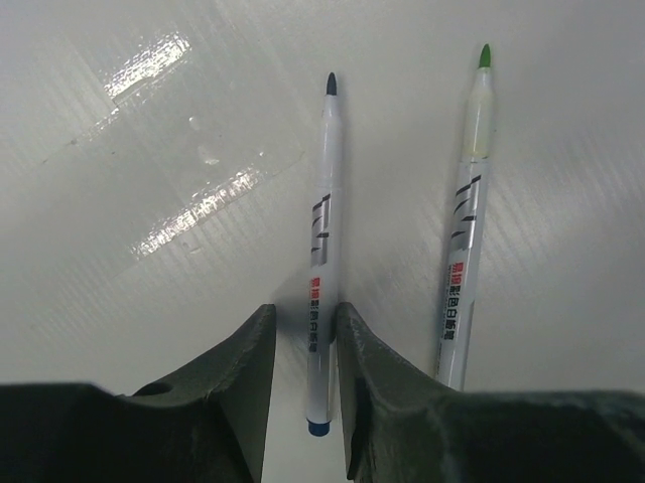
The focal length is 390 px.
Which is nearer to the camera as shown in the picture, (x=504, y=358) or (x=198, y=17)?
(x=198, y=17)

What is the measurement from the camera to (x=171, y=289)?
15.1 centimetres

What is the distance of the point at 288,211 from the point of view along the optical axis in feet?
0.460

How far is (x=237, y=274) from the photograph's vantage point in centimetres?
14.8

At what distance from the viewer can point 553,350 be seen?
150 mm

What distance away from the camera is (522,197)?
0.441 ft

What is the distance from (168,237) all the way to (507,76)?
12.9 centimetres

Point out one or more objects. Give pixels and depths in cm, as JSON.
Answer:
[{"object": "blue-tipped pen", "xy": [326, 211], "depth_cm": 13.9}, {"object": "green-tipped pen", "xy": [467, 201], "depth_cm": 13.0}]

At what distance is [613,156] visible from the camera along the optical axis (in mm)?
129

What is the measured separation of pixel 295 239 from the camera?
0.143 metres

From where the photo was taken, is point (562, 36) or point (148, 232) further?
point (148, 232)

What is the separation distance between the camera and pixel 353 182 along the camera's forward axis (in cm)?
13.6

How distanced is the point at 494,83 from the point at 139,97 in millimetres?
118

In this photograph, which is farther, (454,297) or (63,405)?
(454,297)

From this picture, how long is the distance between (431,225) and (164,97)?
10.2 cm

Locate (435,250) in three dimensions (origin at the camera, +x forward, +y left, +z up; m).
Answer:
(0.141, -0.039, -0.002)

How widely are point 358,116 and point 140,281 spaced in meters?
0.102

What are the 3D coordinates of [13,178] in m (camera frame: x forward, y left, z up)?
(0.142, 0.115, 0.024)
